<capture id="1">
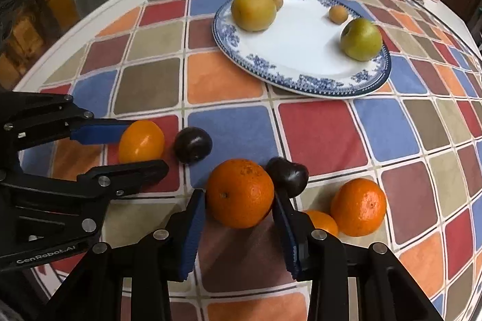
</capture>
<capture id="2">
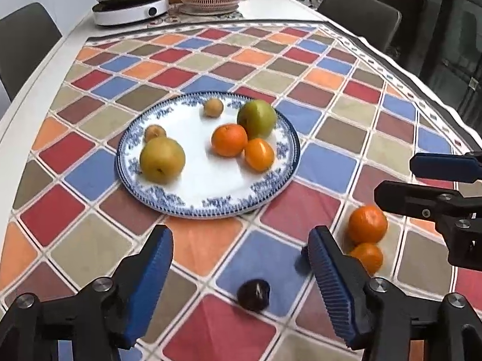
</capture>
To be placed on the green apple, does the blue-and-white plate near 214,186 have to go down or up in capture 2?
up
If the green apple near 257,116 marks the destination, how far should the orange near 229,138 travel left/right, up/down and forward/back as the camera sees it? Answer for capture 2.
3.2 cm right / 2.8 cm up / 1.1 cm forward
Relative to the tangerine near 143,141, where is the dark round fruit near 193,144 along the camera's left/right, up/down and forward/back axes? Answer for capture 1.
3.0 cm right / 0.2 cm down / 1.6 cm forward
